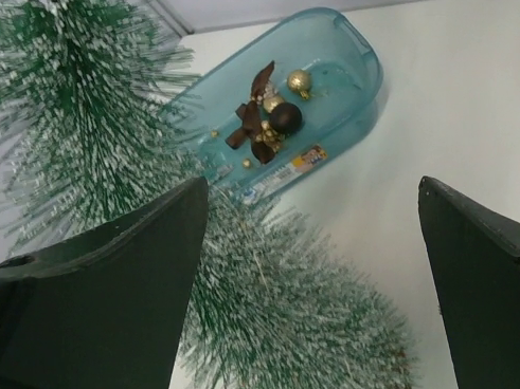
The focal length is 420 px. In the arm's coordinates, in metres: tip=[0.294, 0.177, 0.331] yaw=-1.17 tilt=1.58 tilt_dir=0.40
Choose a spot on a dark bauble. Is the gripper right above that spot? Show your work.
Dark bauble: pixel (285, 118)
Spot straight below the gripper: (477, 357)
Offset right in the picture ~ -0.179 m
Offset up in the picture ~ 0.314 m
Picture right, in the arm's axes = (cos(yaw), sin(yaw)) = (cos(-1.17), sin(-1.17)) = (0.390, -0.921)
Picture up, in the arm's axes = (-sin(yaw), cos(yaw)) = (0.921, 0.390)
Move = offset right * picture right + offset up * picture up = -0.179 * (0.390, -0.921) + 0.314 * (0.921, 0.390) = (0.219, 0.287) m
New position = tip + move = (0.294, 0.177) + (0.219, 0.287) = (0.513, 0.464) m
Length of the move = sqrt(0.219**2 + 0.287**2) = 0.361 m
Lined up (within 0.02 m)? 0.361 >= 0.02, so no
